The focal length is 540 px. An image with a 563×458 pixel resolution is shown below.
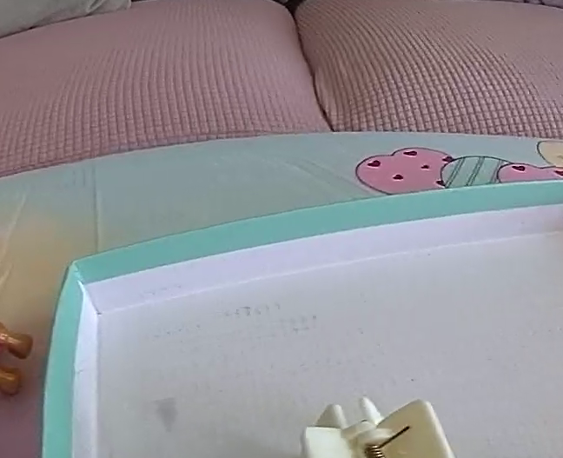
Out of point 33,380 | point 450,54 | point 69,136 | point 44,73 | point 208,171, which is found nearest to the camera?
point 33,380

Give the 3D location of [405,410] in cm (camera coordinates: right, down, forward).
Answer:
(3.2, 4.4, 12.6)

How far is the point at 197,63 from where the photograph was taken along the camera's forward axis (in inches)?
19.28

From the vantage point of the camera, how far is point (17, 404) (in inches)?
7.49

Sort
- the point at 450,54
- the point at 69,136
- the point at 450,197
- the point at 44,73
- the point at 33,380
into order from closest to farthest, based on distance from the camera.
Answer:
the point at 33,380 → the point at 450,197 → the point at 69,136 → the point at 450,54 → the point at 44,73

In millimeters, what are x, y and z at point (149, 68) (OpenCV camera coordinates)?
(-119, -159, 486)

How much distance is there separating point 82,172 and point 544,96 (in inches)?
14.53

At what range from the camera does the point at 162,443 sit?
170 millimetres

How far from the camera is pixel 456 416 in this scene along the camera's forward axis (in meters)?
0.17

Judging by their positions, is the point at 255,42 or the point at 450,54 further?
the point at 255,42

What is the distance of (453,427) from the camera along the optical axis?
0.17 meters

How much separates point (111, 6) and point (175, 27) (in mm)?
164

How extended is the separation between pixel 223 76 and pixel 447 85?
0.624 ft

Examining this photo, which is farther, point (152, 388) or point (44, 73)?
point (44, 73)

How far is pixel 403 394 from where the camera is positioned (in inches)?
7.13

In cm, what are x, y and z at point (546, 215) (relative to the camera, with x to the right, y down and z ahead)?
(13.0, -1.4, 24.5)

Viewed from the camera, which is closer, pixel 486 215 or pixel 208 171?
pixel 486 215

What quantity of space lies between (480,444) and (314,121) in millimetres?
321

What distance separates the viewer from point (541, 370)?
0.608 ft

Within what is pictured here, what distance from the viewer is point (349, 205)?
0.22 meters

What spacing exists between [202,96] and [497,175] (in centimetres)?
24.4

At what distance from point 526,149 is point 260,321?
227 mm

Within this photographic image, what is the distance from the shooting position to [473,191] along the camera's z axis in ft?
0.76
